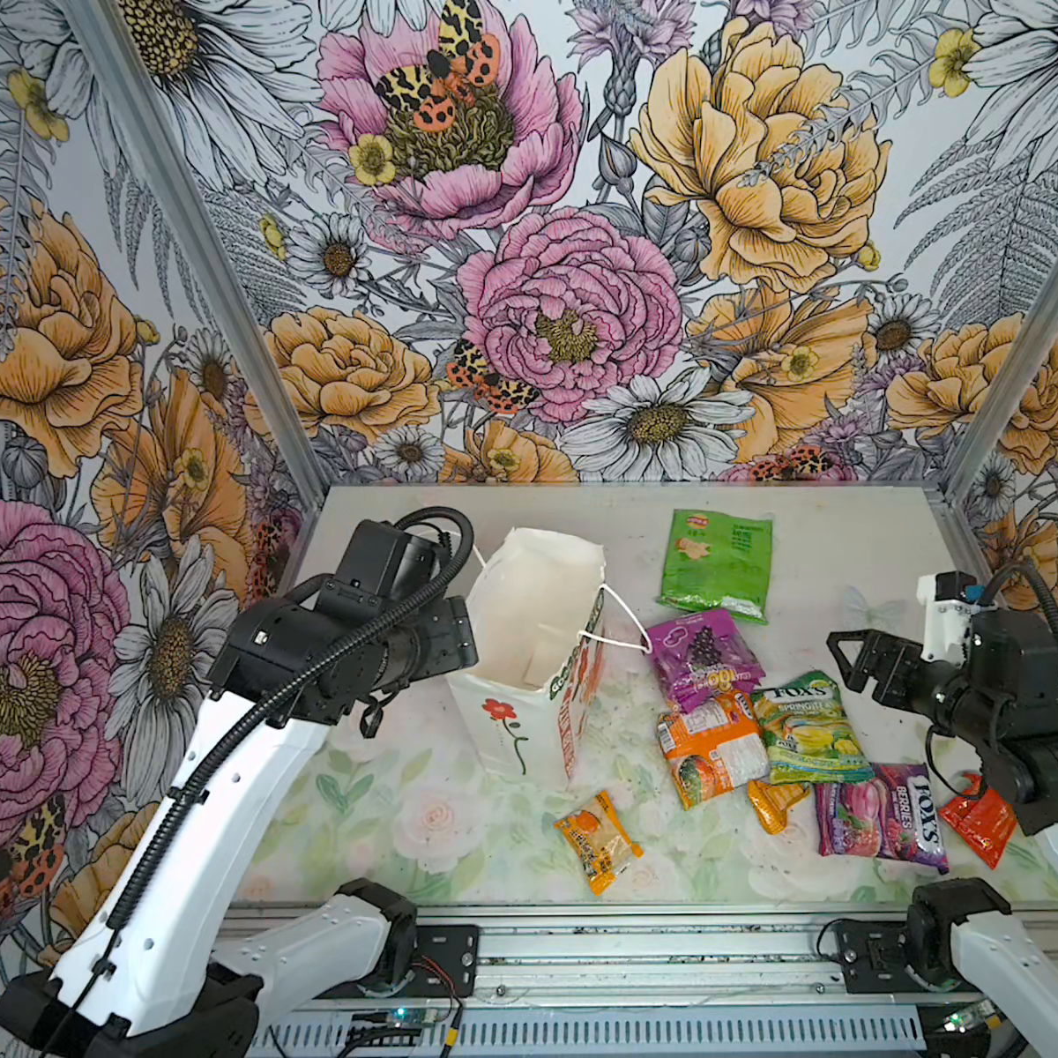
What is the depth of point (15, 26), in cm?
63.0
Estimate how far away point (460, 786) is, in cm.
88.7
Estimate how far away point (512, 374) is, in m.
1.077
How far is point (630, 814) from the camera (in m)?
0.859
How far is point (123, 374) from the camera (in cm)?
77.5
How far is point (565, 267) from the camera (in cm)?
95.3
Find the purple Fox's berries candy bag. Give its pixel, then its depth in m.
(894, 813), 0.830 m
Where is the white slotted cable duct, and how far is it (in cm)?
(867, 1033), 71.9 cm
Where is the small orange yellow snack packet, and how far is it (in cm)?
(595, 834), 82.6 cm
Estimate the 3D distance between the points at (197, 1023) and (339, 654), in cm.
22.4
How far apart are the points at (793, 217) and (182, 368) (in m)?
0.837
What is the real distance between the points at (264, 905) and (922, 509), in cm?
118.3
